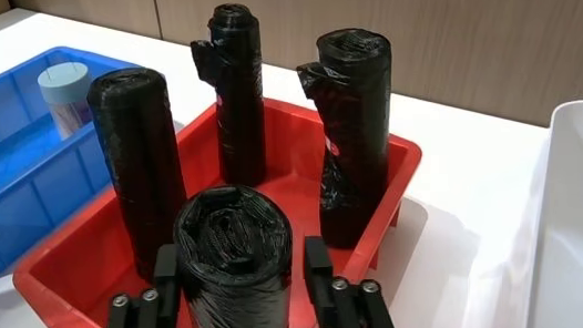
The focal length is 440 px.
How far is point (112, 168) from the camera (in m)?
0.263
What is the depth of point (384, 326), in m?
0.128
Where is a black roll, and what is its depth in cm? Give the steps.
Pixel: (232, 235)
Edge pixels: (181, 272), (290, 260)
Span in pixels = sqrt((290 - 181)^2 + (272 - 260)^2) = 110 px
True span: about 3.9 cm
Depth = focal length * true span / span in pixels = 440 * 3.9 / 110 = 15.6 cm
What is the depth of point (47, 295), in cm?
24.2
